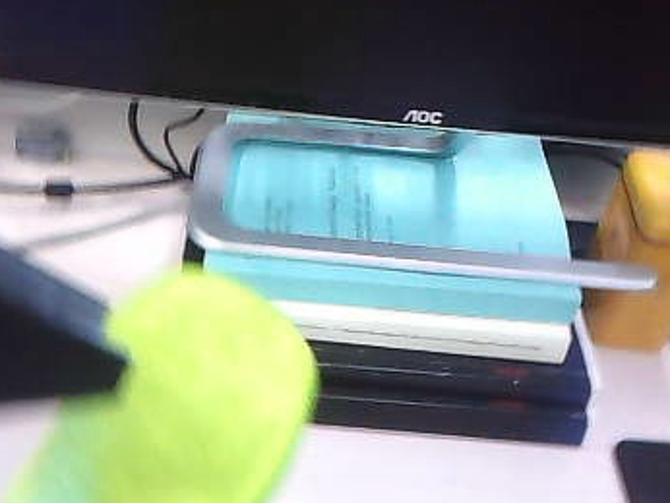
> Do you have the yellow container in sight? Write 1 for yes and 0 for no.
1
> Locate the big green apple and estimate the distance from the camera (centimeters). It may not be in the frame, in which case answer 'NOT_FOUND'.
NOT_FOUND
